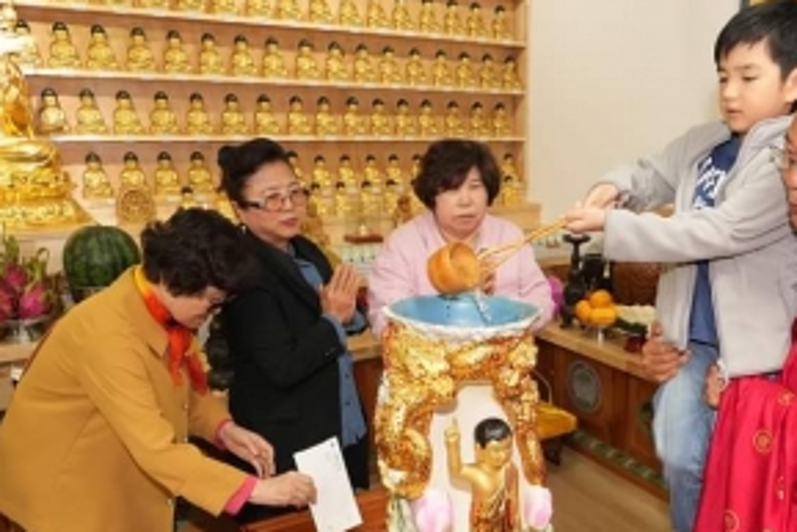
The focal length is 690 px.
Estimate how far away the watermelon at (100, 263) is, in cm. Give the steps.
Opposite edges: (64, 277), (134, 238)
True size ≈ 31.5 cm
Apparent size = √((134 − 64)² + (277 − 238)²) = 80 px
Depth = focal length × true size ÷ apparent size = 690 × 31.5 ÷ 80 = 271.7 cm
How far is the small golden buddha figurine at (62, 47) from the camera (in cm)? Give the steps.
Opposite edges: (63, 22), (63, 67)
True size ≈ 26.5 cm
Apparent size = 67 − 22 = 45 px
Depth = focal length × true size ÷ apparent size = 690 × 26.5 ÷ 45 = 406.3 cm
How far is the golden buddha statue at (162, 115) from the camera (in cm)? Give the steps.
Opposite edges: (161, 90), (165, 134)
True size ≈ 27.5 cm
Apparent size = √((165 − 161)² + (134 − 90)²) = 44 px
Depth = focal length × true size ÷ apparent size = 690 × 27.5 ÷ 44 = 431.2 cm
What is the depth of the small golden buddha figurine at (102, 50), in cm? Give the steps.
Opposite edges: (100, 24), (100, 70)
True size ≈ 27.1 cm
Apparent size = 70 − 24 = 46 px
Depth = focal length × true size ÷ apparent size = 690 × 27.1 ÷ 46 = 406.5 cm
